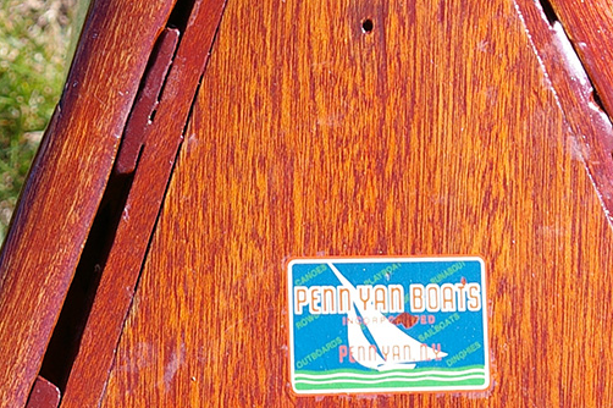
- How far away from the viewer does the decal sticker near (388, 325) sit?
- About 27.8 inches.
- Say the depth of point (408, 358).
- I'd estimate 27.9 inches.
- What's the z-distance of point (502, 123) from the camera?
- The camera is 28.2 inches from point (502, 123).
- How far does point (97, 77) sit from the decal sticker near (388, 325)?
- Just about 5.7 inches.
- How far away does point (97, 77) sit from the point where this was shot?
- The depth is 28.1 inches.
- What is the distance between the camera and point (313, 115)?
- Somewhere near 28.0 inches.
